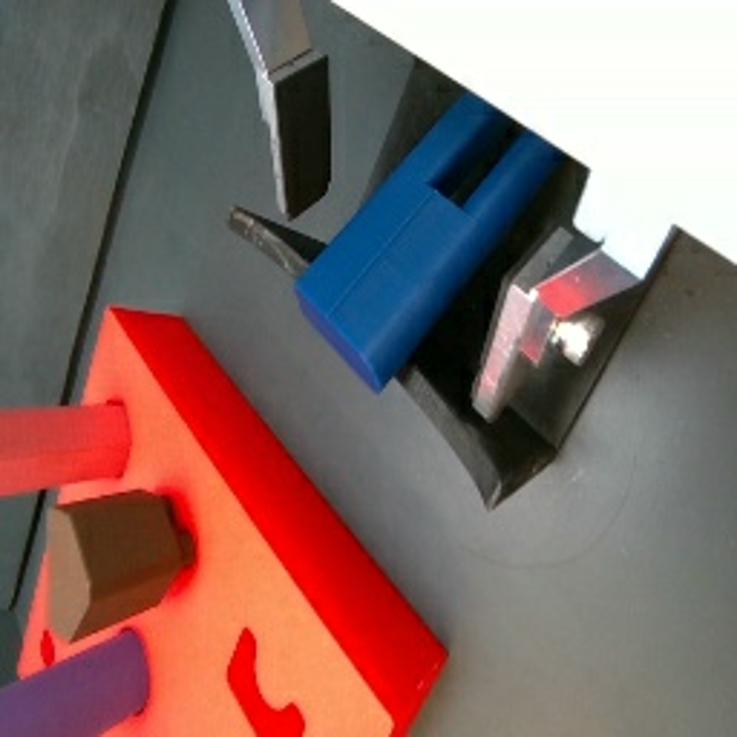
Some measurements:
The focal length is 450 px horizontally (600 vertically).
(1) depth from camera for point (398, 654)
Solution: Approximately 18.0 cm
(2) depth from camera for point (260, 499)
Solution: Approximately 20.8 cm
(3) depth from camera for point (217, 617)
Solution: Approximately 20.5 cm
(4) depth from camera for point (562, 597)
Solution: Approximately 17.1 cm
